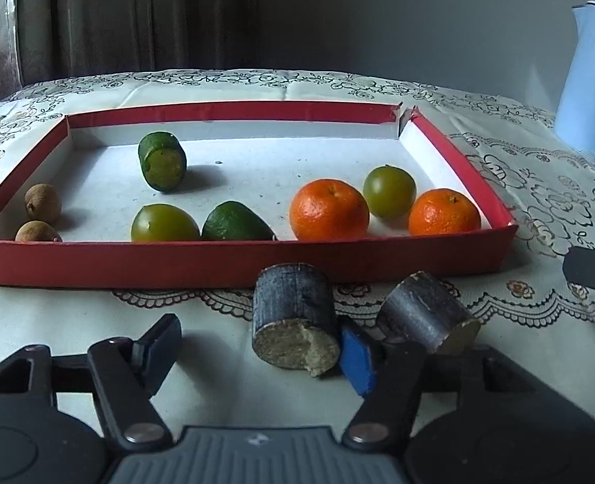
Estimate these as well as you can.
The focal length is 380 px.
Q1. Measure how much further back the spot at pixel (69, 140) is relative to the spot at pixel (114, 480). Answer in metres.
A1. 0.240

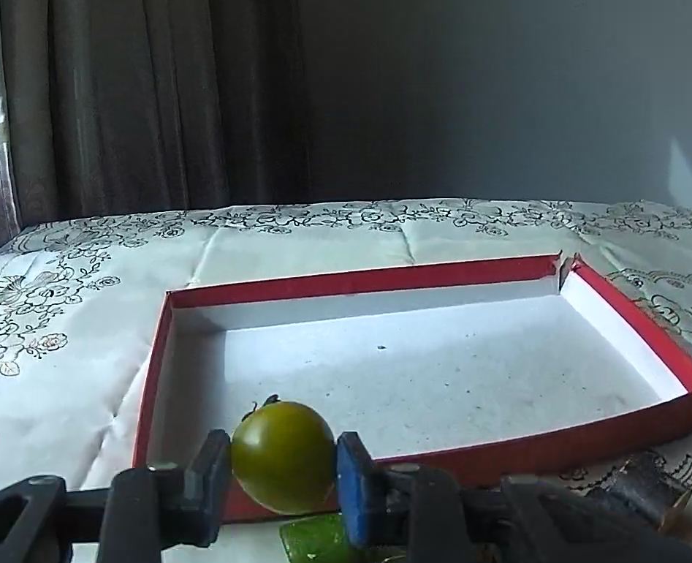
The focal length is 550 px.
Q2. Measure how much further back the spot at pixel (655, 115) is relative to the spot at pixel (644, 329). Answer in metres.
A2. 0.700

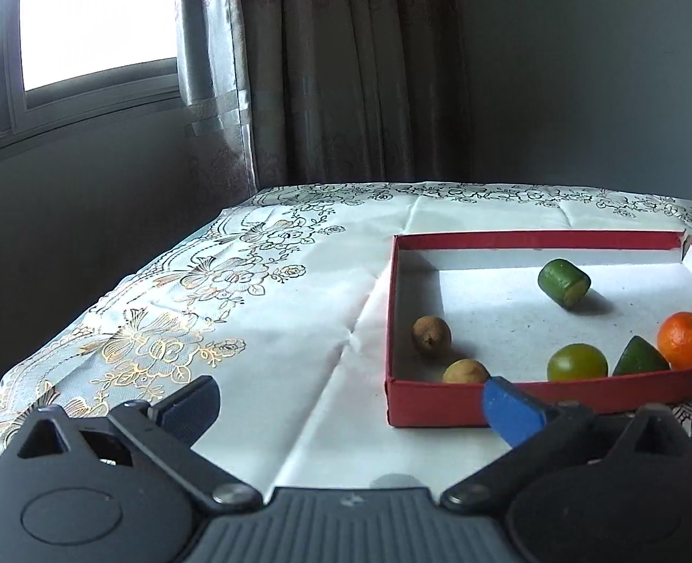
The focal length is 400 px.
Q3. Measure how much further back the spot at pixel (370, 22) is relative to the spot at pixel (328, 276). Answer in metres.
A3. 0.421

